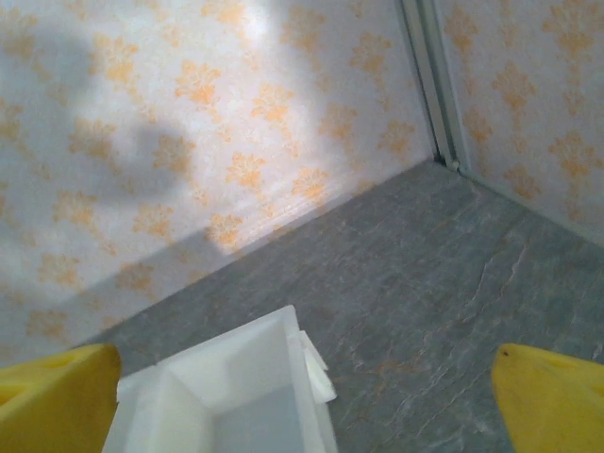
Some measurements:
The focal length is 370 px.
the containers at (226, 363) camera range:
29.2 cm.
